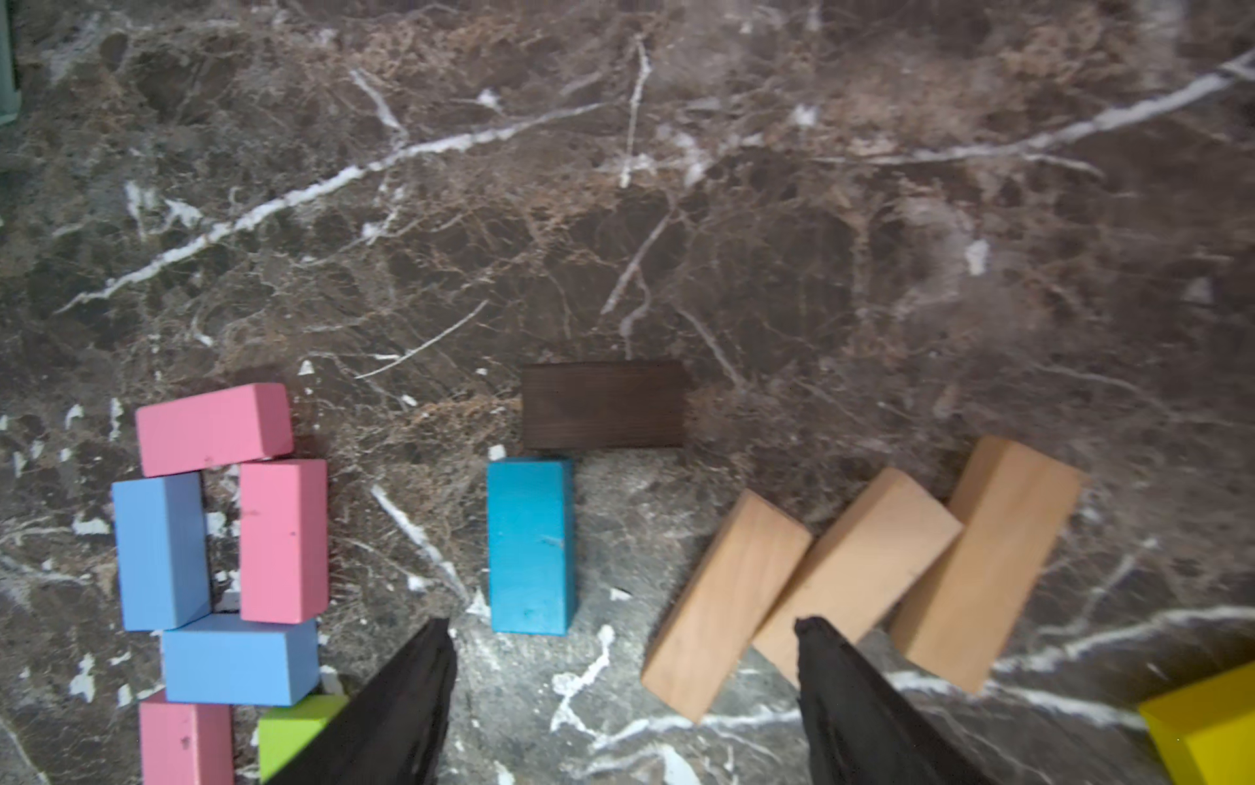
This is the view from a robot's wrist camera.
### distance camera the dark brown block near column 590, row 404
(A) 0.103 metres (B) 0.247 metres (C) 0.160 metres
(C) 0.160 metres

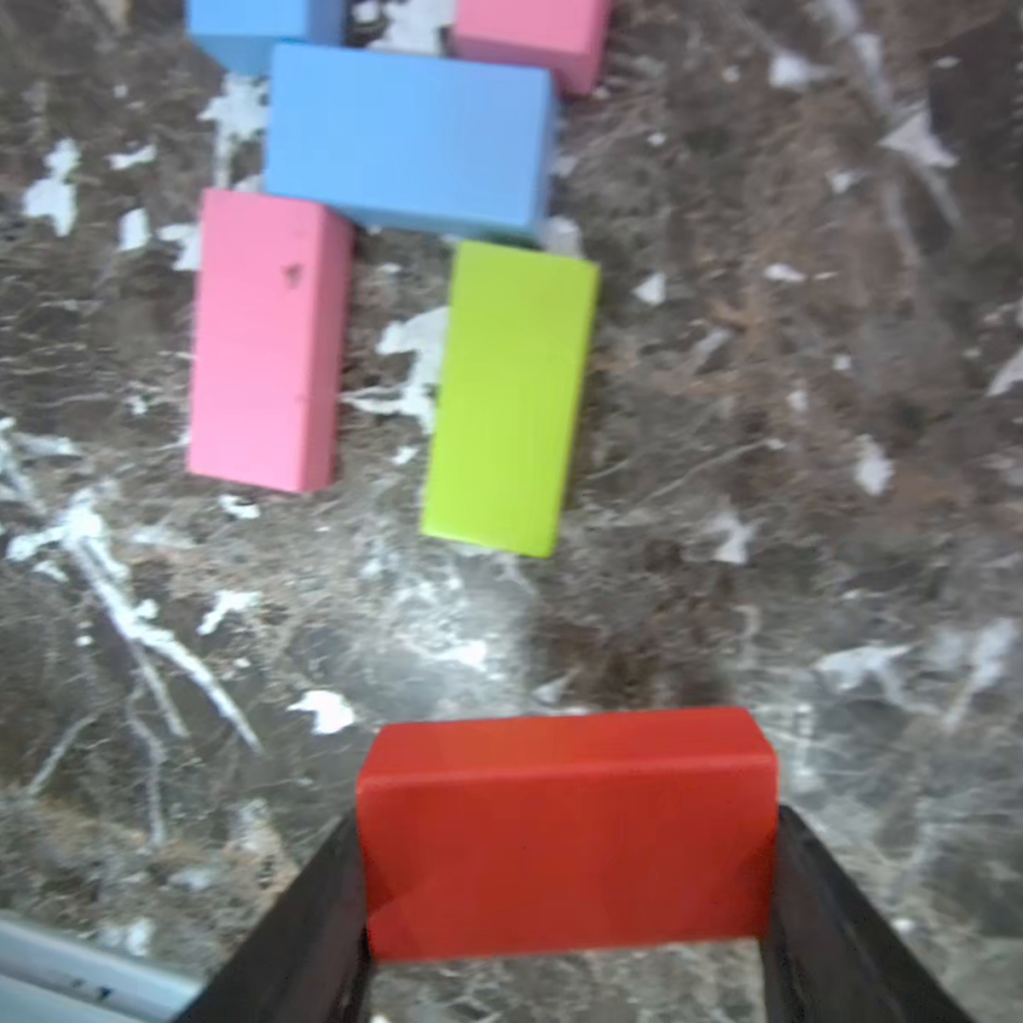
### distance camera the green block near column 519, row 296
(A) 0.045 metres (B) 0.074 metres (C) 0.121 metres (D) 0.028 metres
(C) 0.121 metres

